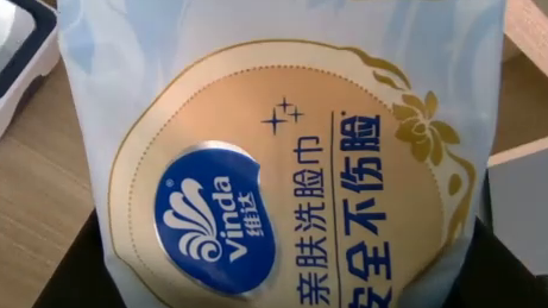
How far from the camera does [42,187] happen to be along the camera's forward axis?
302 mm

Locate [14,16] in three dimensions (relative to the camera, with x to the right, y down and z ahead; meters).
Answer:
(-0.195, -0.104, 0.269)

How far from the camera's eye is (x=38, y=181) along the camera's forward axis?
0.989 feet

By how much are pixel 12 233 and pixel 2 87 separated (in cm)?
11.3

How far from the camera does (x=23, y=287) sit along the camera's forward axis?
0.894 feet

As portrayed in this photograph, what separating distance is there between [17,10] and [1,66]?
48mm

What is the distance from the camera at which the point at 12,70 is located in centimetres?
25.9

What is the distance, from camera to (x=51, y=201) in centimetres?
30.3

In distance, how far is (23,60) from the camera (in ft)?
0.870

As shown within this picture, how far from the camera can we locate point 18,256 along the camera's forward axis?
0.277m

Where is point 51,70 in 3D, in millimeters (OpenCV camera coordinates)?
(-202, -75, 330)

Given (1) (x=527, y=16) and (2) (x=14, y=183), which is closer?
(1) (x=527, y=16)

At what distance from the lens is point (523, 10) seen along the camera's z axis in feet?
0.723

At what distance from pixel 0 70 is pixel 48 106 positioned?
0.068 meters

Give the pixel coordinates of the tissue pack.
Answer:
(291, 138)

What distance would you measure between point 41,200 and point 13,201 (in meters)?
0.020
